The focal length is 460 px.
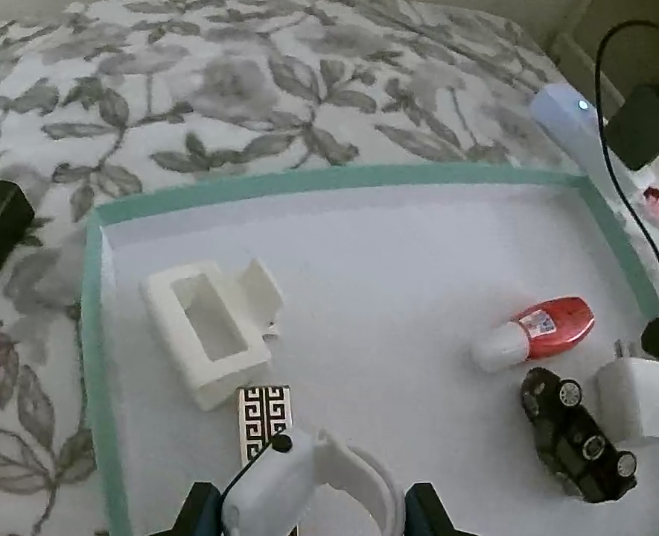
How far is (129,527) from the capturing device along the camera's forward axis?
12.1 cm

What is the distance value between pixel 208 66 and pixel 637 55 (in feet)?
1.565

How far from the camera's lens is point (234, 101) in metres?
0.269

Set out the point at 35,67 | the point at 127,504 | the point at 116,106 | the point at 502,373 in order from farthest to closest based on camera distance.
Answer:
the point at 35,67 → the point at 116,106 → the point at 502,373 → the point at 127,504

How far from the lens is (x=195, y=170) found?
0.774 feet

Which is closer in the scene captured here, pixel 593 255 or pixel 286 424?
pixel 286 424

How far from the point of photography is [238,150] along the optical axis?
248mm

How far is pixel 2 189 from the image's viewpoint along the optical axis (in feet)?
0.587

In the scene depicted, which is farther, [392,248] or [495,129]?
[495,129]

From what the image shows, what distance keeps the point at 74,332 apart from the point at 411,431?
5.91 inches

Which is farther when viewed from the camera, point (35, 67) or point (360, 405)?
point (35, 67)

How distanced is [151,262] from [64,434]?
8.4 cm

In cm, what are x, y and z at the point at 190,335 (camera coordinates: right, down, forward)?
(-4.7, 2.2, 15.1)

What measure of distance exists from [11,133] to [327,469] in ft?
0.908

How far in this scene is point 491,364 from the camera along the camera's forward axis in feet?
0.620

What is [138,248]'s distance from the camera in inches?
7.79

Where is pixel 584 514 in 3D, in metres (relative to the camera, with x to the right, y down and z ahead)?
(0.123, 0.106, 0.167)

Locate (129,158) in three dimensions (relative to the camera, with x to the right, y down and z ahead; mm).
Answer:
(-108, -66, 234)

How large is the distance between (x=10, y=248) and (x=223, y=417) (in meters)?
0.141

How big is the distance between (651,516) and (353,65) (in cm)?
34.1

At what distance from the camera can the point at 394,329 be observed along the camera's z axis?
0.200 metres

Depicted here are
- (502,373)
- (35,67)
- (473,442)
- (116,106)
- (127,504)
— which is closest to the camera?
(127,504)

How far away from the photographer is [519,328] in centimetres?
19.1
